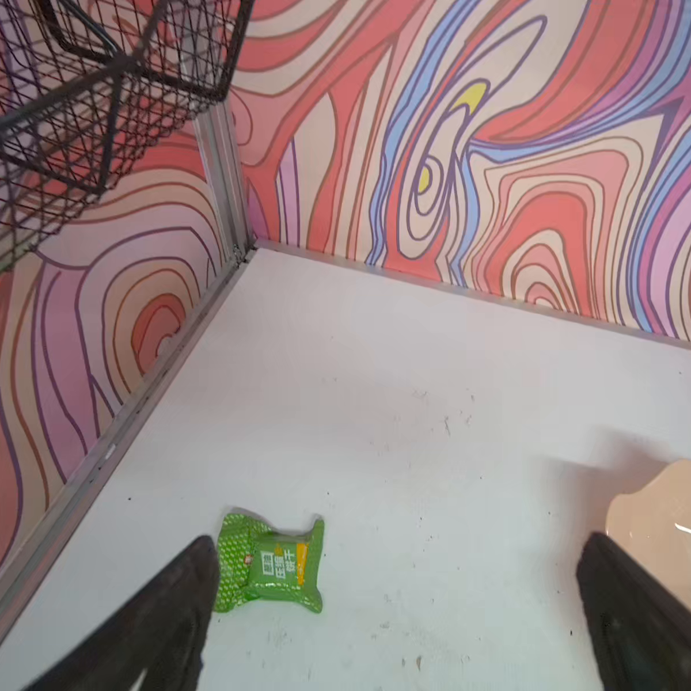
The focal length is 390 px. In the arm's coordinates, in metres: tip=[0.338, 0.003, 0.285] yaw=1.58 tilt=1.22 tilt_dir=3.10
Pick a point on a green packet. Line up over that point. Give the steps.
Green packet: pixel (268, 562)
Spot straight below the gripper: (339, 672)
Error right in the picture: about -0.064 m
Error up in the picture: about 0.064 m
Picture right, in the arm's axes = (cos(yaw), sin(yaw)) = (cos(1.58), sin(1.58)) = (-0.009, 1.000)
Picture up, in the arm's axes = (-sin(yaw), cos(yaw)) = (-1.000, -0.009)
Move = error right * picture right + error up * picture up = -0.064 * (-0.009, 1.000) + 0.064 * (-1.000, -0.009) = (-0.063, -0.065) m
Target = tip + move = (0.338, 0.003) + (-0.063, -0.065) = (0.275, -0.062) m
Distance to move = sqrt((-0.063)^2 + (-0.065)^2) = 0.091 m
Lined up already (within 0.02 m)? 0.091 >= 0.02, so no
